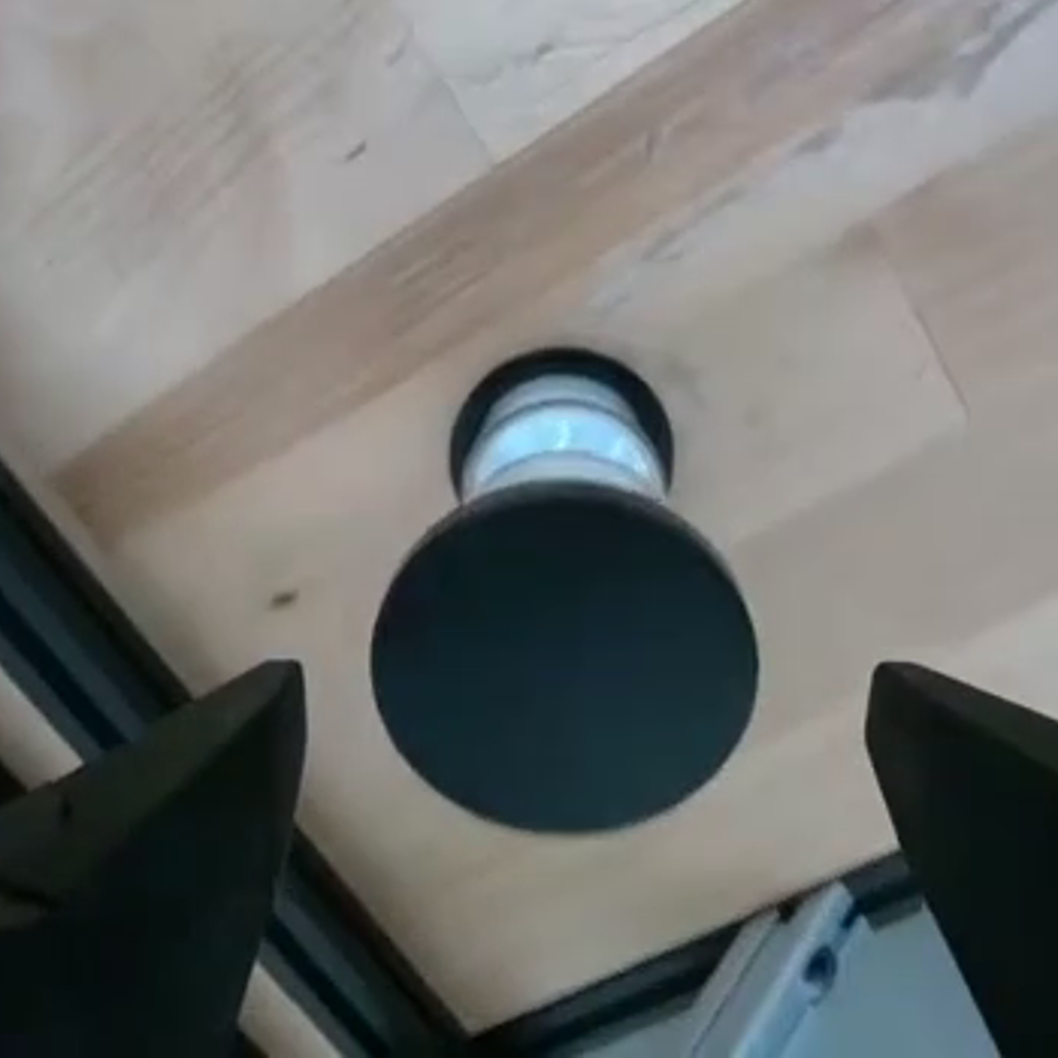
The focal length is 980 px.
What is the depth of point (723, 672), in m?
0.117
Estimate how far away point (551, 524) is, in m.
0.114
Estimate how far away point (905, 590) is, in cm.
21.6
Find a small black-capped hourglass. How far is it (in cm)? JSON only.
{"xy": [563, 624], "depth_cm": 11.7}
